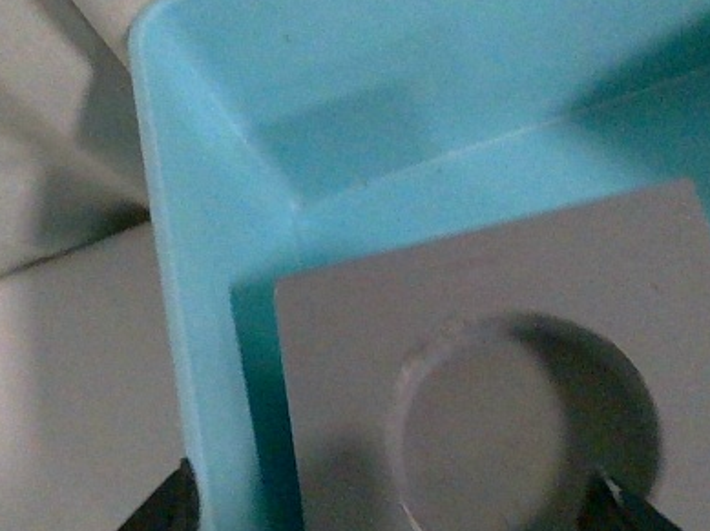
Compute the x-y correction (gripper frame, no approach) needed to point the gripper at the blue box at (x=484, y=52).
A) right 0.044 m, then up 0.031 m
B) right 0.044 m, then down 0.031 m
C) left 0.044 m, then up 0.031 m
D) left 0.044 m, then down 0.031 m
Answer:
A) right 0.044 m, then up 0.031 m
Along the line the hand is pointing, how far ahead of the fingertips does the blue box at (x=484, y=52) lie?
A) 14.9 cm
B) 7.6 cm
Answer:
A) 14.9 cm
